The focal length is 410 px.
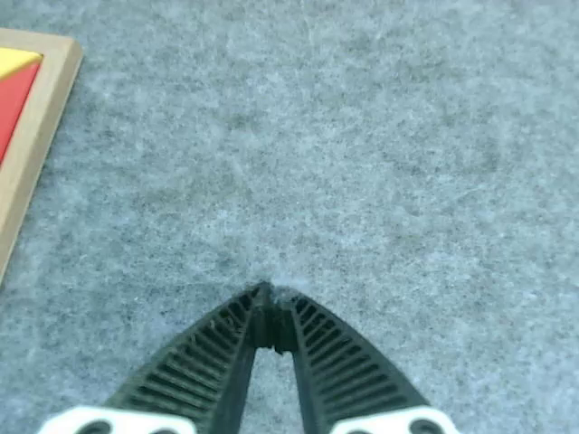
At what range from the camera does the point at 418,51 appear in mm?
173

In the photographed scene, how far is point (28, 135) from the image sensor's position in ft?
0.515

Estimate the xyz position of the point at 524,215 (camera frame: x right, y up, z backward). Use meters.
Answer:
(0.084, 0.001, -0.153)

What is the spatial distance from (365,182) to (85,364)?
120mm

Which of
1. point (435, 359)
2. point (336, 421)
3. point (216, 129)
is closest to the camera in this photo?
point (336, 421)

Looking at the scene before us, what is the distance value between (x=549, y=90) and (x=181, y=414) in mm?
176

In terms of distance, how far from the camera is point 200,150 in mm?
162

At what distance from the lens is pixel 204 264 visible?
5.88 inches

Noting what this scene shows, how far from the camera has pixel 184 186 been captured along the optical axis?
15.8 centimetres

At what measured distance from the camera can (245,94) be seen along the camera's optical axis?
16.9 centimetres

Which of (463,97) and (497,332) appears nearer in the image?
(497,332)

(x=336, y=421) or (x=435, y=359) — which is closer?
(x=336, y=421)

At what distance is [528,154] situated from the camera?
0.522ft

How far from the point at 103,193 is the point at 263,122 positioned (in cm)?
6.8

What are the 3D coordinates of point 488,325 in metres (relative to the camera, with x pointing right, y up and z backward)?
(0.066, -0.038, -0.143)

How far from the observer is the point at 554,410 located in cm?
13.5

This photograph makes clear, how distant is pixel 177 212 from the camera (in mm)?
155

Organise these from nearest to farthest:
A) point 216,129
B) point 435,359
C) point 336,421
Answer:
point 336,421
point 435,359
point 216,129

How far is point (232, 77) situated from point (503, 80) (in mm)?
112

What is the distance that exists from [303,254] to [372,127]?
0.192 feet

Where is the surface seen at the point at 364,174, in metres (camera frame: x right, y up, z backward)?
(0.025, 0.017, -0.159)

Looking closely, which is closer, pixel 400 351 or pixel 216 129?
pixel 400 351

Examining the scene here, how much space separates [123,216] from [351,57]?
113 millimetres
